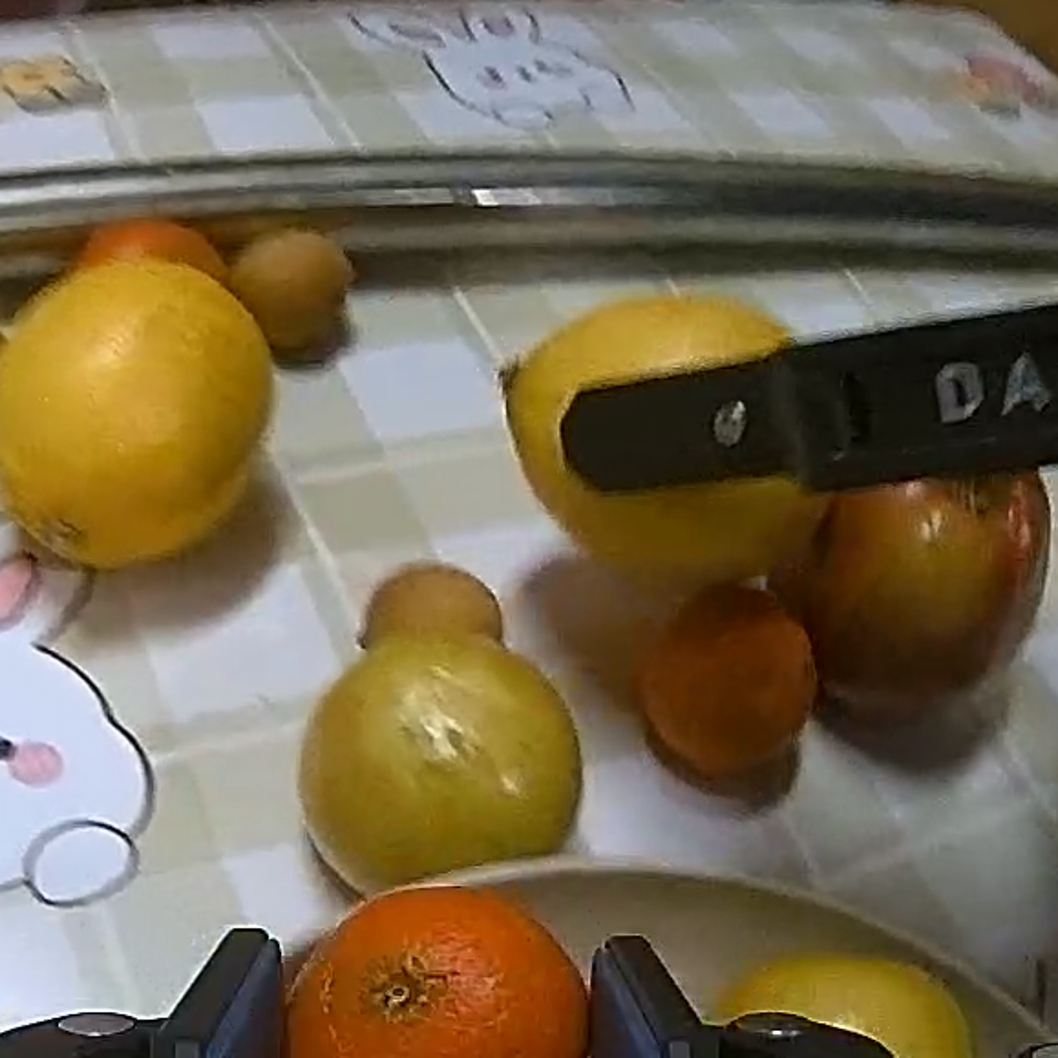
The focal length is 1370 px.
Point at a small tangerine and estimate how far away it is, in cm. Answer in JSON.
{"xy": [730, 682], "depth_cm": 25.2}
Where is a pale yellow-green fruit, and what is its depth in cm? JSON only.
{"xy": [441, 755], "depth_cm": 21.3}
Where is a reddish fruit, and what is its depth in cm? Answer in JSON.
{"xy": [931, 578], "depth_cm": 25.0}
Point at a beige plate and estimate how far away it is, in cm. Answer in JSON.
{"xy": [839, 916], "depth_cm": 21.5}
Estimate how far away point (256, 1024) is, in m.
0.123
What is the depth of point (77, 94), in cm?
38.5
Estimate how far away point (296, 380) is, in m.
0.316
